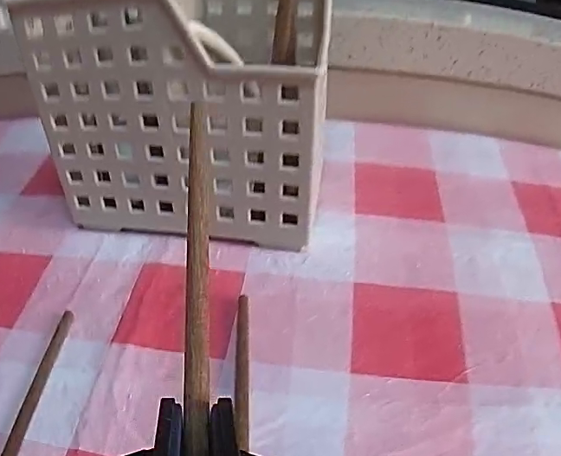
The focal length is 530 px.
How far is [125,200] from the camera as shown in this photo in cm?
28.8

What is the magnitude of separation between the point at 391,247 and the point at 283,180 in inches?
3.10

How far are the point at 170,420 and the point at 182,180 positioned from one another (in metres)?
0.182

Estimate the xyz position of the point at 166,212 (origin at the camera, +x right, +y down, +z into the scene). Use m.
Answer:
(-0.062, -0.009, 0.291)

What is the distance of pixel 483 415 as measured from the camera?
8.44 inches

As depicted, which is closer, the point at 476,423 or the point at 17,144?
the point at 476,423

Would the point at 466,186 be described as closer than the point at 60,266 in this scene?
No

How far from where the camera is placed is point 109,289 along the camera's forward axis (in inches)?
10.66

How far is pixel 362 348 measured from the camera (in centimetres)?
24.4

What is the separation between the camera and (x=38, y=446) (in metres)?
0.196

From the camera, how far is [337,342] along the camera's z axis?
0.247 m

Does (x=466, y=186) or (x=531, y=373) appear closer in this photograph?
(x=531, y=373)

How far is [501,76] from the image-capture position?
0.343m

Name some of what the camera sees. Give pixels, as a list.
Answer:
- upright perforated basket (182,114)

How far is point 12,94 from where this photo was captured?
1.351ft

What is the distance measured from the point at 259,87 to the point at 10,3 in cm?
12.5

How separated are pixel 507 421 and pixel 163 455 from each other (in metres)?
0.178

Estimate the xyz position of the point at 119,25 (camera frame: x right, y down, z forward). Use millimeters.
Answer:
(-68, -92, 219)
